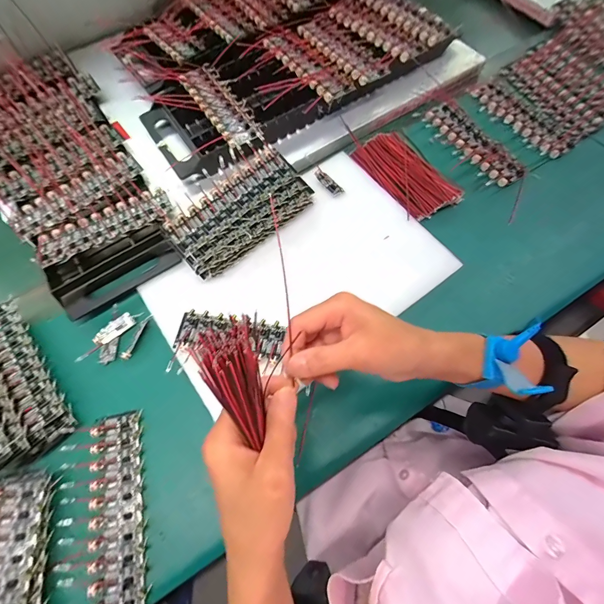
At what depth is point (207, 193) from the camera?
366 mm

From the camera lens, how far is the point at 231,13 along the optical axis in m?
0.490

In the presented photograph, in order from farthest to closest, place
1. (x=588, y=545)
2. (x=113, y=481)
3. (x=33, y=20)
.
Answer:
(x=33, y=20) → (x=113, y=481) → (x=588, y=545)

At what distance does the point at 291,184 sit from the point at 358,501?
394 mm

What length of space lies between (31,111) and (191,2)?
296 mm

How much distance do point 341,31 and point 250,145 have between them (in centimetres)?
25.2

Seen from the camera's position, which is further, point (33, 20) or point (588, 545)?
point (33, 20)

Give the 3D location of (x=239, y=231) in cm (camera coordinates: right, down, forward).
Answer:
(-7.0, -7.9, 36.3)

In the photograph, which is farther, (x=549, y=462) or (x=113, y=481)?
(x=113, y=481)

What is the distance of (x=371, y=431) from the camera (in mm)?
353

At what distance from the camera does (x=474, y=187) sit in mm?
422

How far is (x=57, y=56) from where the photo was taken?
1.620ft

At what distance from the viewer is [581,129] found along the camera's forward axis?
0.453 metres

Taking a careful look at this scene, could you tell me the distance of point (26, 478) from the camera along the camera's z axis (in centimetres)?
30.2

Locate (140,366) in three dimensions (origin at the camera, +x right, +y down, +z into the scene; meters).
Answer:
(-0.175, 0.070, 0.353)

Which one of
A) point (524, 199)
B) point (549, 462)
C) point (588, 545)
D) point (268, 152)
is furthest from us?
point (524, 199)

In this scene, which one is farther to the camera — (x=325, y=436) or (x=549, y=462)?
(x=325, y=436)

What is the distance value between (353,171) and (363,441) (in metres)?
0.331

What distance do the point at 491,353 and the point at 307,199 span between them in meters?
0.255

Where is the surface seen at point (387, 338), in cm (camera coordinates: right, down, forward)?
(5.6, 2.4, 21.1)

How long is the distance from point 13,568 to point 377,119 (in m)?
0.615

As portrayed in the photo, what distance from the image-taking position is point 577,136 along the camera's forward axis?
1.457ft

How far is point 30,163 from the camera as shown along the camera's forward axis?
42.2 cm
